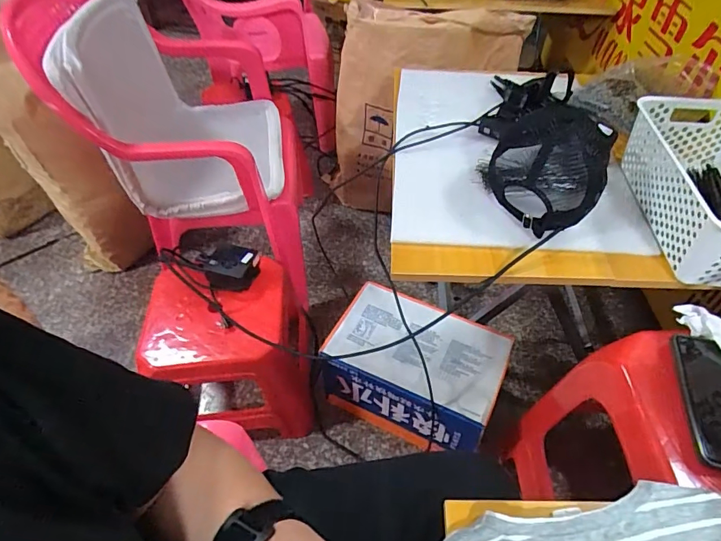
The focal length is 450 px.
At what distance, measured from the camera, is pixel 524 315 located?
3.735ft

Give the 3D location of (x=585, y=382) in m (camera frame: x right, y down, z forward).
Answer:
(0.326, 0.162, 0.633)

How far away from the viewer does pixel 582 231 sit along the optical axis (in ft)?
2.04

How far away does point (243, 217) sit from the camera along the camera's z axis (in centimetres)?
93.9

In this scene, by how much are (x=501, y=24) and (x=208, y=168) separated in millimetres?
762

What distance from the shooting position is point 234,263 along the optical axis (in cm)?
85.4

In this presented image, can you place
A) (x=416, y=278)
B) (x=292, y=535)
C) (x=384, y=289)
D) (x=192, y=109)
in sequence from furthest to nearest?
1. (x=192, y=109)
2. (x=384, y=289)
3. (x=416, y=278)
4. (x=292, y=535)

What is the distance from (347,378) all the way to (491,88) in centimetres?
62.7

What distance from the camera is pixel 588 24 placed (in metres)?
1.23

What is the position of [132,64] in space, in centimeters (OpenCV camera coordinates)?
(-47.2, -43.0, 98.2)

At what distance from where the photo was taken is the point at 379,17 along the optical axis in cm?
103.7

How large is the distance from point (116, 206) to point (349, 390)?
67.1cm

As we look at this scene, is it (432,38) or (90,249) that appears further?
(90,249)

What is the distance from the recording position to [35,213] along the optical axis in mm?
1374

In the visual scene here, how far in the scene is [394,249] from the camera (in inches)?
25.24

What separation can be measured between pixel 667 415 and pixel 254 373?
61.7cm

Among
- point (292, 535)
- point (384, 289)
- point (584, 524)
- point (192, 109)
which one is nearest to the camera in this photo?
point (292, 535)

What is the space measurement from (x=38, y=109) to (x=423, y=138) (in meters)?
0.79

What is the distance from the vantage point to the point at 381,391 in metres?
0.84

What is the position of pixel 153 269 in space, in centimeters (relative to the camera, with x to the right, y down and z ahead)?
(-53.6, -0.3, 122.0)

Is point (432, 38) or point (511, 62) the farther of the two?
point (511, 62)

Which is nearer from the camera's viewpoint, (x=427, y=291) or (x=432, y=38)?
(x=432, y=38)

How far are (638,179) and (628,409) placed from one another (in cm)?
35.6
